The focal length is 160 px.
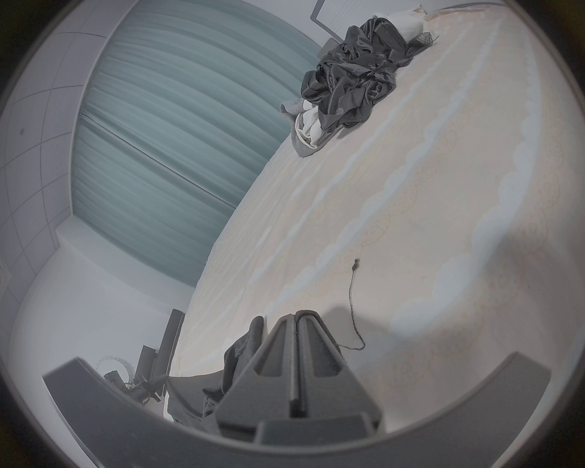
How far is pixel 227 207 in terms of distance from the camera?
64.06 inches

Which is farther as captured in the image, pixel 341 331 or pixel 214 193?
pixel 214 193

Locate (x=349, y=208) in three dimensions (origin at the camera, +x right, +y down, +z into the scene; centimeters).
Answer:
(5.2, -2.3, 13.8)

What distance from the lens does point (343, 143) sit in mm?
212

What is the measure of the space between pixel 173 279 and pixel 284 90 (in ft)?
9.205

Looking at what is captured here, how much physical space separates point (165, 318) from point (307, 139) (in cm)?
263.4

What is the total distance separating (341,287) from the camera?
10.6 centimetres

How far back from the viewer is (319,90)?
0.674 ft

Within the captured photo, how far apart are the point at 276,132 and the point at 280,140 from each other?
0.074m

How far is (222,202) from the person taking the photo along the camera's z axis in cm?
158.8

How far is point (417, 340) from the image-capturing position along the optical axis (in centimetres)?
5.3

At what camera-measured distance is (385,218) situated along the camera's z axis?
101mm

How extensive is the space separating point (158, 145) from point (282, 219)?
5.720 feet

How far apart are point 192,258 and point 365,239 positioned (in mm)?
2368

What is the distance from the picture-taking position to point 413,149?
10.1 centimetres

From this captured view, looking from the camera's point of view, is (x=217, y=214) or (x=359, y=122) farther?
(x=217, y=214)

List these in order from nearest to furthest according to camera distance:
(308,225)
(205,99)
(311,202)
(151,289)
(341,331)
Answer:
(341,331)
(308,225)
(311,202)
(205,99)
(151,289)

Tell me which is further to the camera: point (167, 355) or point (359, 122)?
point (167, 355)

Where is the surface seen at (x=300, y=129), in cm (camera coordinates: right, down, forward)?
(1.8, -21.8, 29.2)

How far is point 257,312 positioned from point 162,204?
6.447 feet

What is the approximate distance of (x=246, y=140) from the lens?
1.278 metres

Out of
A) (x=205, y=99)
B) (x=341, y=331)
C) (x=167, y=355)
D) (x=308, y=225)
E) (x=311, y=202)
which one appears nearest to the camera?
(x=341, y=331)

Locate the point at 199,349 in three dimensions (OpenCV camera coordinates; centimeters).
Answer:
(-24.1, 29.8, 31.6)
